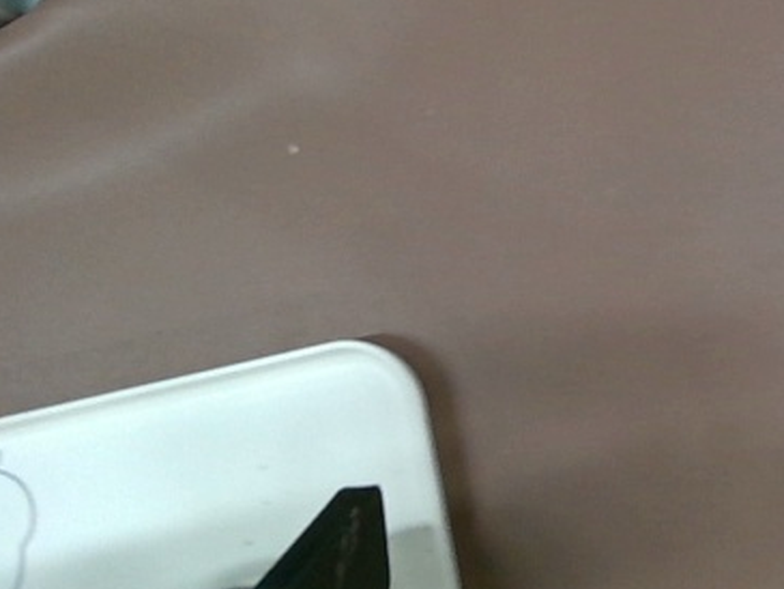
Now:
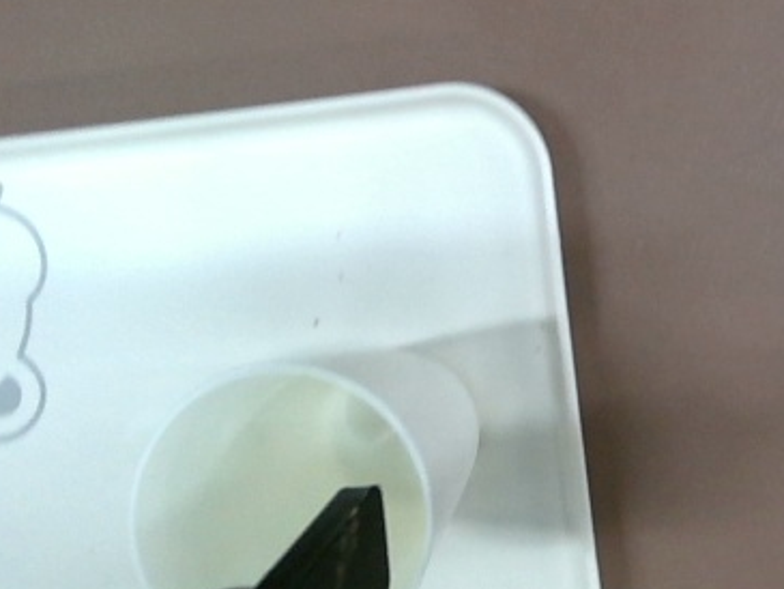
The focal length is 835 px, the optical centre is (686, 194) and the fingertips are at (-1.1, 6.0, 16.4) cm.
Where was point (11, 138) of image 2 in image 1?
[11, 414]
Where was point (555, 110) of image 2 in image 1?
[426, 346]
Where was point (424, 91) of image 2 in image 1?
[318, 348]
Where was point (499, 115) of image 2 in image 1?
[377, 360]
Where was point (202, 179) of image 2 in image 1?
[155, 432]
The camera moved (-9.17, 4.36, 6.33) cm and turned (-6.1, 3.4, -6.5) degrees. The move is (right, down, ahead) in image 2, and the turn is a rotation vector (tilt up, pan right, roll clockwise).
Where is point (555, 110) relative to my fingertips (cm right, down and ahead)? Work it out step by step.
Same point in image 1: (426, 346)
Lens distortion: small
Corrected for the turn = (426, 346) rotated by (6.1, -3.4, 6.5) degrees = (363, 225)
Shift in x = 363 − 555 = -192 px
Pixels from centre = 363 − 686 = -323 px
Depth = (focal length × move right − pixels from centre × move ahead) / shift = (835 × (-9.17) − (-323) × 6.33) / (-192) = (-7656.95 − (-2044.59)) / (-192) = -5612.36 / (-192) = 29.2 cm
Right of the camera = (x − centre x) × depth / focal length = (555 − 686) × 29.2 / 835 = -4.6 cm
Down from the camera = (y − centre y) × depth / focal length = (110 − 194) × 29.2 / 835 = -2.9 cm
Offset = (right, down, depth) − fingertips = (-4.6, -2.9, 29.2) − (-1.1, 6.0, 16.4) = (-3.5, -8.9, 12.8) cm
Between the fingers? no
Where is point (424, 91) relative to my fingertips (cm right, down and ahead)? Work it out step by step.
Same point in image 1: (318, 348)
Lens distortion: small
Corrected for the turn = (318, 348) rotated by (6.1, -3.4, 6.5) degrees = (251, 215)
Shift in x = 251 − 424 = -173 px
Pixels from centre = 251 − 686 = -435 px
Depth = (focal length × move right − pixels from centre × move ahead) / shift = (835 × (-9.17) − (-435) × 6.33) / (-173) = (-7656.95 − (-2753.55)) / (-173) = -4903.4 / (-173) = 28.3 cm
Right of the camera = (x − centre x) × depth / focal length = (424 − 686) × 28.3 / 835 = -8.9 cm
Down from the camera = (y − centre y) × depth / focal length = (91 − 194) × 28.3 / 835 = -3.5 cm
Offset = (right, down, depth) − fingertips = (-8.9, -3.5, 28.3) − (-1.1, 6.0, 16.4) = (-7.8, -9.5, 11.9) cm
Between the fingers? no
